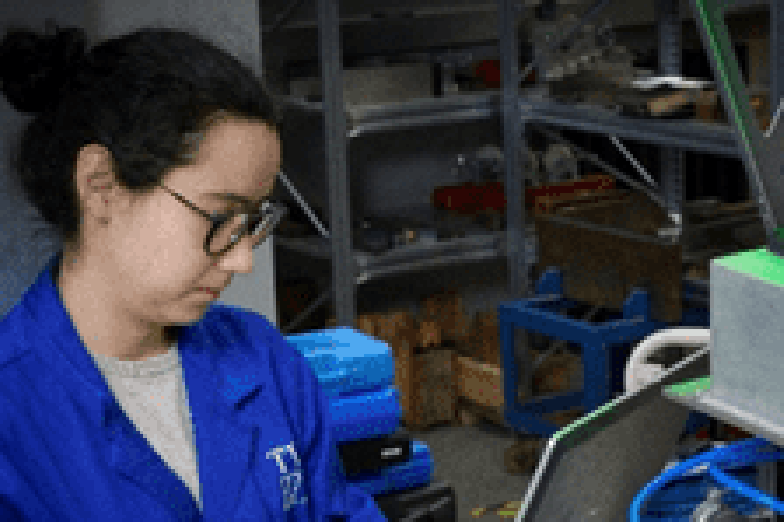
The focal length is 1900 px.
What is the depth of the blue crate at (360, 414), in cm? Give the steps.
Opposite edges: (328, 423), (402, 408)
Physical size ~ 11.3 cm
Apparent size = sqrt((402 - 328)**2 + (423 - 408)**2) = 76 px
Distance from the camera = focal length * physical size / apparent size = 1900 * 11.3 / 76 = 282.5 cm
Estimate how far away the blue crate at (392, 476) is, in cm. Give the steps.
Opposite edges: (365, 493), (432, 451)
Physical size ~ 12.3 cm
Apparent size = sqrt((432 - 365)**2 + (493 - 451)**2) = 79 px
Distance from the camera = focal length * physical size / apparent size = 1900 * 12.3 / 79 = 295.8 cm
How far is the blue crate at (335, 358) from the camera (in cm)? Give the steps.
Opposite edges: (291, 345), (389, 346)
Physical size ~ 14.7 cm
Apparent size = sqrt((389 - 291)**2 + (346 - 345)**2) = 98 px
Distance from the camera = focal length * physical size / apparent size = 1900 * 14.7 / 98 = 285.0 cm
